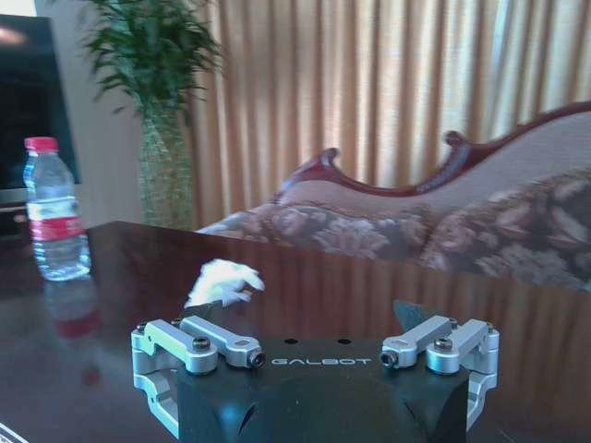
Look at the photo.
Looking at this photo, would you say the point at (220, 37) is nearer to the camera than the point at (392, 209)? no
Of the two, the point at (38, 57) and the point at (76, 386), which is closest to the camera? the point at (76, 386)
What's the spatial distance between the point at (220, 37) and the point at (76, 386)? 263 centimeters
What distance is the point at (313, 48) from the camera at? 225 centimeters
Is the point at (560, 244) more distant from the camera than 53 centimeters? yes
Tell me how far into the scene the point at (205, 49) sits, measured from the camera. 218 centimeters
